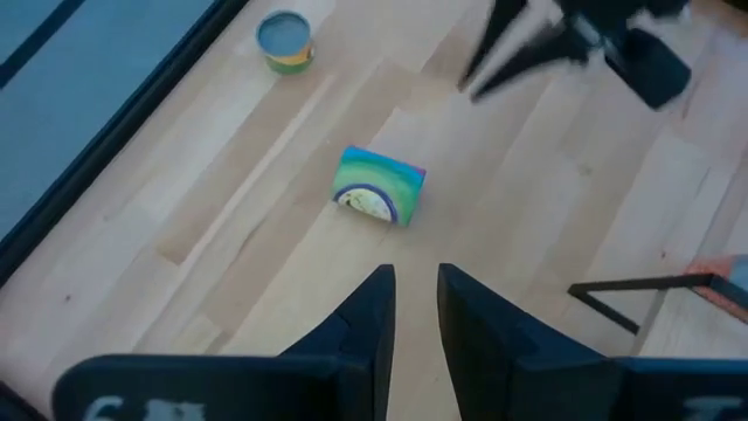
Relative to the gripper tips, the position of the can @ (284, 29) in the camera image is higher.
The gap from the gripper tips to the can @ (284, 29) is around 17 in.
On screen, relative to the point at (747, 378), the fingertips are higher.
